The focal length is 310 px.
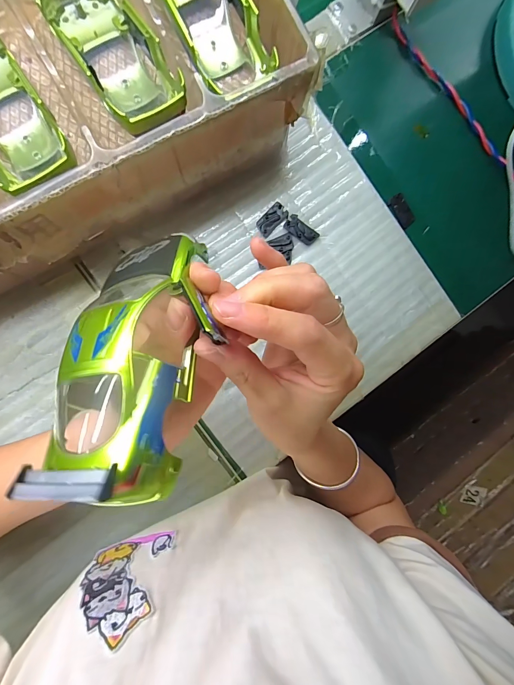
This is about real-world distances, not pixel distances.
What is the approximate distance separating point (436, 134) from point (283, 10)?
22.0cm

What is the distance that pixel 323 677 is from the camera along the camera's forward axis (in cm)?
15.0

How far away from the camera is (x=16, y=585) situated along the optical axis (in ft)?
0.918

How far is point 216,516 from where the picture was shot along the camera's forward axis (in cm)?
24.2

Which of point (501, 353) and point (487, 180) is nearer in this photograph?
point (487, 180)

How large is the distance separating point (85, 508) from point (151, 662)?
0.551 feet

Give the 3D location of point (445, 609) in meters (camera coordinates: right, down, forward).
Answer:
(0.114, 0.162, 0.189)

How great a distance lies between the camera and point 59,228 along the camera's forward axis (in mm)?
221

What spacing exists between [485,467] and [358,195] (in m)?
0.493

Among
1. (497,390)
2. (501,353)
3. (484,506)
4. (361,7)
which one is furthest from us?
(501,353)

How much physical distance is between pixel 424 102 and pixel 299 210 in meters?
0.193

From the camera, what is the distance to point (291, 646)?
161mm

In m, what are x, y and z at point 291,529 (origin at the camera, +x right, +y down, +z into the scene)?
(0.024, 0.130, 0.218)

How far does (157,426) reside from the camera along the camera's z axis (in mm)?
112

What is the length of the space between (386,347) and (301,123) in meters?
0.240

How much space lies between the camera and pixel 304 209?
0.310 metres

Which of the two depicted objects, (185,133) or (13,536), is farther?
(13,536)

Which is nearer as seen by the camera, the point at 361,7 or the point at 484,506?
the point at 361,7

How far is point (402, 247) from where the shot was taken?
0.320m

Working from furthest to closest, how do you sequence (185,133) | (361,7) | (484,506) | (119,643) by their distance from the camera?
1. (484,506)
2. (361,7)
3. (185,133)
4. (119,643)

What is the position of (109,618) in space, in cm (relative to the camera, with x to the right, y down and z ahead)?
(-8.2, 15.4, 17.4)

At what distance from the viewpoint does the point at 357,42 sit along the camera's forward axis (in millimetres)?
322

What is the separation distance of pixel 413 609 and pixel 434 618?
10 millimetres
